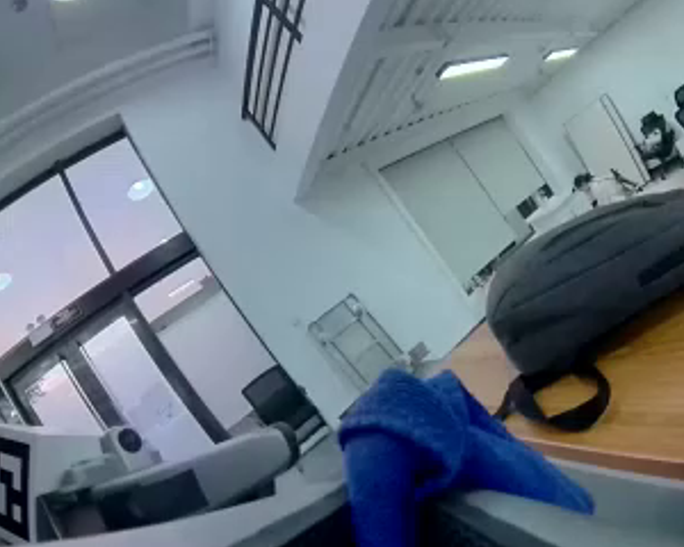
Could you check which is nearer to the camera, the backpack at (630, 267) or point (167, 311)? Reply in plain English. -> I'd say the backpack at (630, 267).
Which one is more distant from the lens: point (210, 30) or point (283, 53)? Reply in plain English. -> Point (210, 30) is the farther one.
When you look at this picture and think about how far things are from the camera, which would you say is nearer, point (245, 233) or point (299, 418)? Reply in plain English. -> Point (299, 418) is nearer.
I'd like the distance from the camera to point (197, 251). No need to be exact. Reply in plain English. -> 3.9 m.
